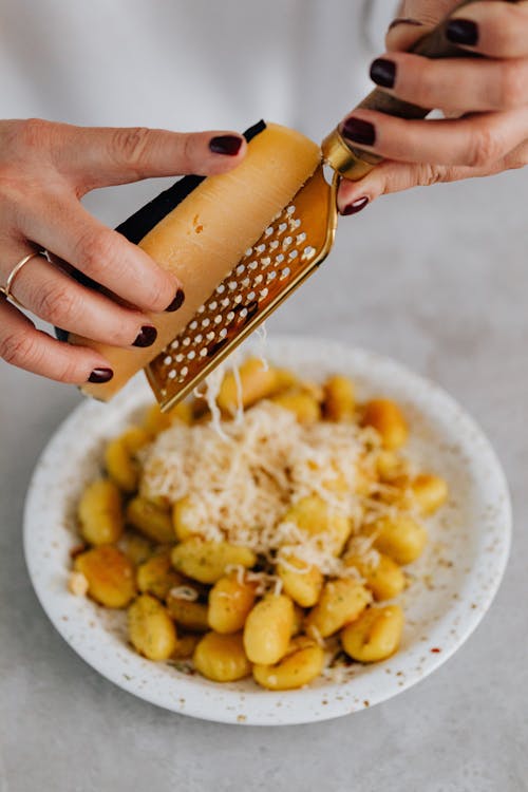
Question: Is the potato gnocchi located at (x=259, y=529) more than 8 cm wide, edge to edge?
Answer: Yes

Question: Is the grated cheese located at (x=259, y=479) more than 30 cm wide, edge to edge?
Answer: No

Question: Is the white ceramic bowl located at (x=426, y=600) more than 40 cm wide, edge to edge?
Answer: No

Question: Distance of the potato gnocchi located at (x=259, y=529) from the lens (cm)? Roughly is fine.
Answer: 58 cm

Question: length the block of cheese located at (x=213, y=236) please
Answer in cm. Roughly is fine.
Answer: 13 cm

